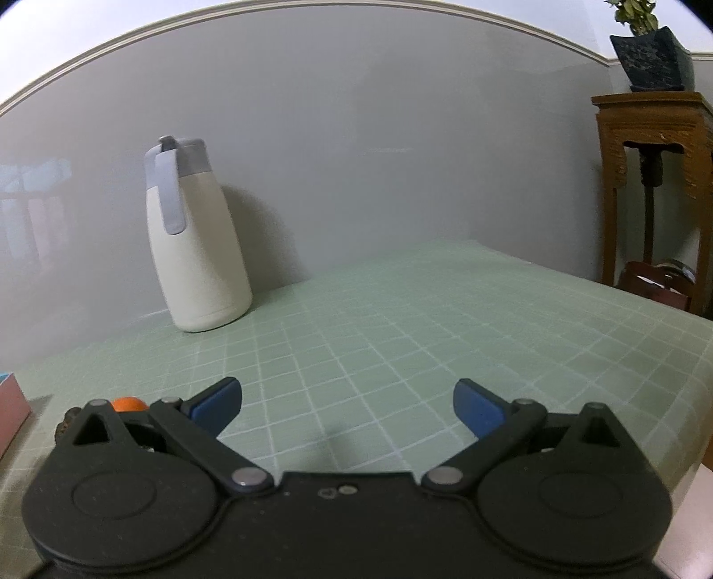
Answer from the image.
[request] which of pixel [280, 352] and pixel [405, 161] does the camera see from farther away
[reply] pixel [405, 161]
[request] For this image, determine the depth of pixel [341, 33]. I need it in cm. Just the number.
[reply] 46.7
[request] Compared with pixel [136, 360], is pixel [137, 275] farther from the camera?
[reply] yes
[request] From the camera, how far is pixel [174, 254]? I need it in cm. Just the number.
[reply] 38.8
[request] How far into the scene is pixel [225, 231], counting from the camera? I need it in cm. Just the number.
[reply] 42.5
[request] What's the as-the-crow-flies distance from pixel [137, 275] to pixel [405, 161]? I need it in cm. Just the number.
[reply] 53.2
[request] What's the distance between pixel [280, 352] and pixel [174, 254]? I need it in cm. Just the number.
[reply] 19.8
